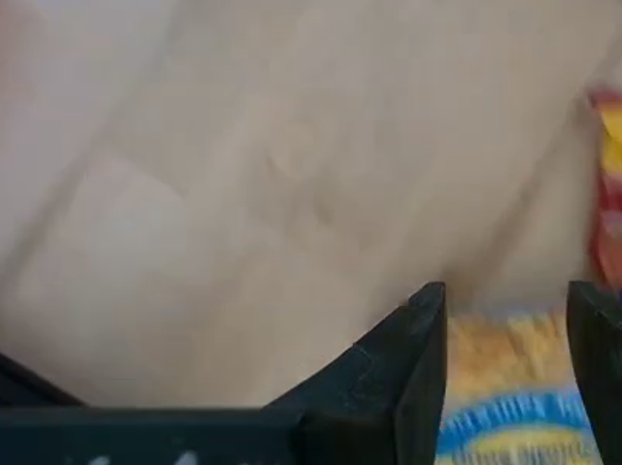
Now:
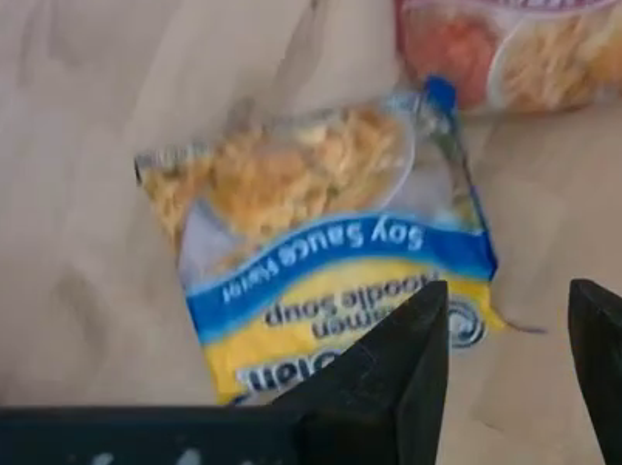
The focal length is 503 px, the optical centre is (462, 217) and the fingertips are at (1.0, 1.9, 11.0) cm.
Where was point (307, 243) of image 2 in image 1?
[499, 407]
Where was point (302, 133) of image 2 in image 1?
[514, 321]
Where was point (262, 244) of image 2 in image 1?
[465, 403]
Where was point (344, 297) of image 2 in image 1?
[518, 452]
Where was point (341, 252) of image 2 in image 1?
[526, 418]
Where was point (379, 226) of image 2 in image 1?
[559, 401]
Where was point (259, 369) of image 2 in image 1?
out of view
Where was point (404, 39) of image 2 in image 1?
[598, 243]
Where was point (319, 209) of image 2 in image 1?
[515, 382]
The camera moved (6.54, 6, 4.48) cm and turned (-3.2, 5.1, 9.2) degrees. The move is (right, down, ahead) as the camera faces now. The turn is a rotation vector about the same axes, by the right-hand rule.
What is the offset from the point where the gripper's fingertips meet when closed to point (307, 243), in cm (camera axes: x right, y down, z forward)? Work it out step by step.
In image 1: (499, 407)
Lens distortion: small
Without the rotation = (499, 407) rotated by (3.2, -5.1, -9.2) degrees = (481, 370)
Disparity in x = 481 - 307 = 174 px
Pixels from centre = 481 - 462 = 19 px
Depth = (focal length · move right - pixels from centre · move ahead) / disparity = (503 · 6.54 - 19 · 4.48) / 174 = (3289.62 - 85.12) / 174 = 3204.5 / 174 = 18.4 cm
Right of the camera = (x - centre x) · depth / focal length = (307 - 462) · 18.4 / 503 = -5.7 cm
Down from the camera = (y - centre y) · depth / focal length = (243 - 217) · 18.4 / 503 = 1.0 cm
Offset = (right, down, depth) - fingertips = (-5.7, 1.0, 18.4) - (1.0, 1.9, 11.0) = (-6.7, -0.9, 7.4) cm
Between the fingers? no
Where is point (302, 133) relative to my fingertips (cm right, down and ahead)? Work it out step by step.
In image 1: (514, 321)
Lens distortion: small
Without the rotation = (514, 321) rotated by (3.2, -5.1, -9.2) degrees = (482, 286)
Disparity in x = 482 - 302 = 180 px
Pixels from centre = 482 - 462 = 20 px
Depth = (focal length · move right - pixels from centre · move ahead) / disparity = (503 · 6.54 - 20 · 4.48) / 180 = (3289.62 - 89.6) / 180 = 3200.02 / 180 = 17.8 cm
Right of the camera = (x - centre x) · depth / focal length = (302 - 462) · 17.8 / 503 = -5.7 cm
Down from the camera = (y - centre y) · depth / focal length = (133 - 217) · 17.8 / 503 = -3.0 cm
Offset = (right, down, depth) - fingertips = (-5.7, -3.0, 17.8) - (1.0, 1.9, 11.0) = (-6.7, -4.9, 6.8) cm
Between the fingers? no
